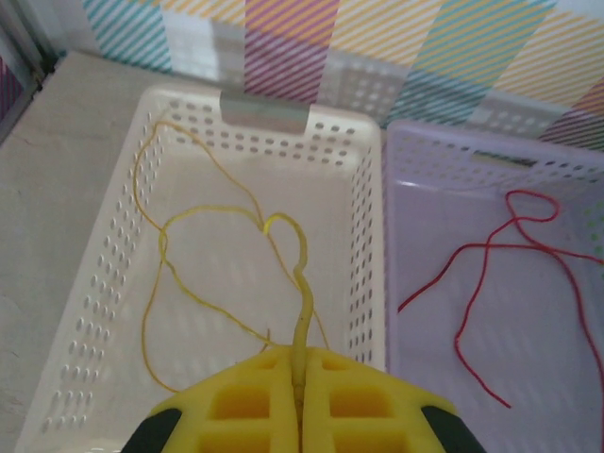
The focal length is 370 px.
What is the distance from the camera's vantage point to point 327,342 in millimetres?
322

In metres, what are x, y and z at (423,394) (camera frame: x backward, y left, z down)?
(-0.067, -0.023, 0.030)

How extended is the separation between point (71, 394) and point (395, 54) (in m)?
0.397

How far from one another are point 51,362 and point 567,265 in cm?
46.6

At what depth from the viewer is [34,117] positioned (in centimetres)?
38.6

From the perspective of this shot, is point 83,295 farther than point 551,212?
No

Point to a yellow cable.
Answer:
(175, 276)

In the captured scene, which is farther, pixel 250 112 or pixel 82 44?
pixel 82 44

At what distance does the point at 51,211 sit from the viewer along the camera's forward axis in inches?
13.54

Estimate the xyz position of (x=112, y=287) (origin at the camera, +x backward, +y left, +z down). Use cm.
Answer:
(-28.5, 14.2, 4.6)

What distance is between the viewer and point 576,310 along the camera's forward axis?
36.9cm

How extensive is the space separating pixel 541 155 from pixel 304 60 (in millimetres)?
256

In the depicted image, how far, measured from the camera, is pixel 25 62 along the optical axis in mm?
433

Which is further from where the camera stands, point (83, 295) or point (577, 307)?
point (577, 307)

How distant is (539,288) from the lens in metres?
0.373

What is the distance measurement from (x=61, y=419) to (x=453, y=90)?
444 millimetres

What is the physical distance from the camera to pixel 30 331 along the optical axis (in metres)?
0.299

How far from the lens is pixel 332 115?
1.085 feet
